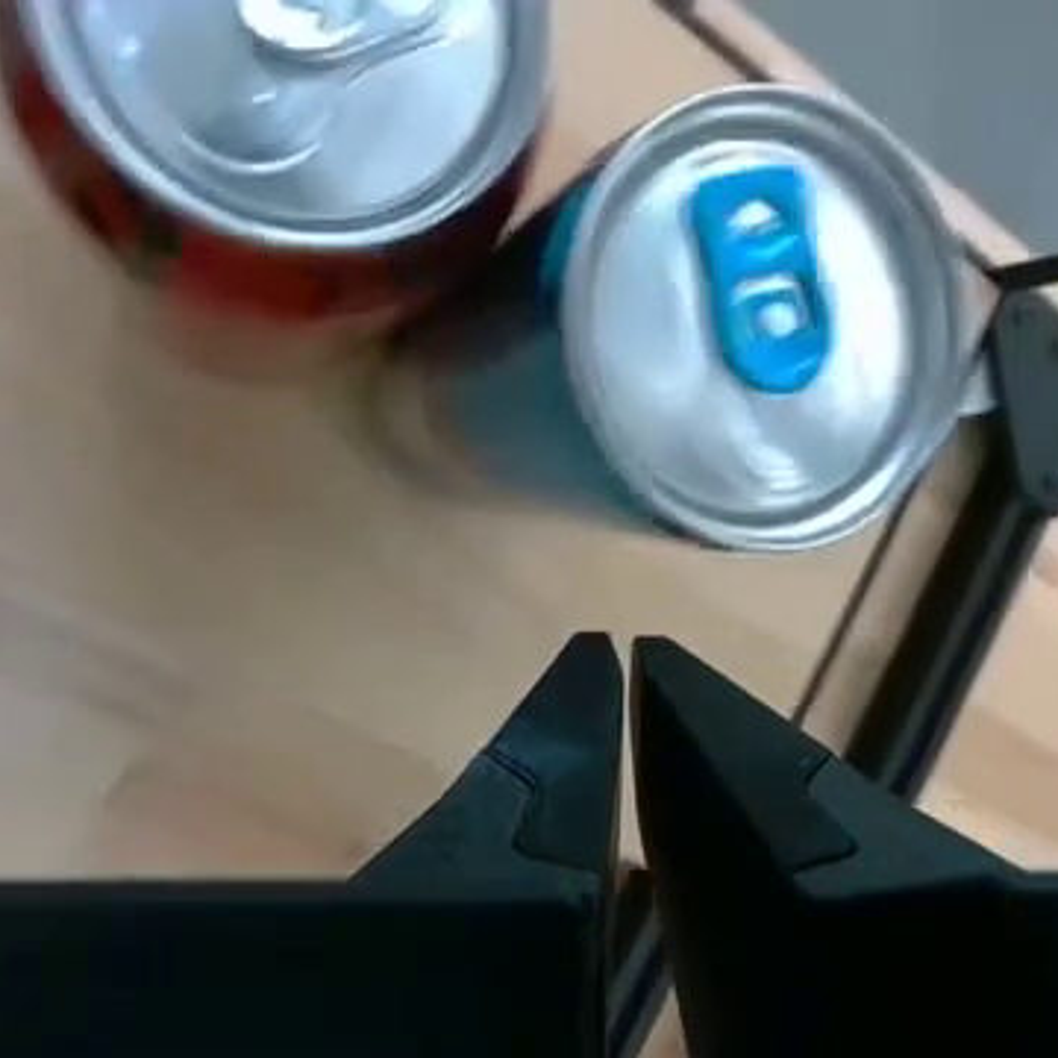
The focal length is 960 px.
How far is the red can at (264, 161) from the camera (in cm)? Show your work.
Real size ≈ 5.5 cm
Opposite edges: (36, 161), (527, 161)
Apparent size = 527 − 36 = 491 px
Distance from the camera = focal length × real size ÷ apparent size = 960 × 5.5 ÷ 491 = 10.8 cm
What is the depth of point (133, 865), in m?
0.26
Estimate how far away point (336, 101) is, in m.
0.10
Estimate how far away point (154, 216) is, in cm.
10.0
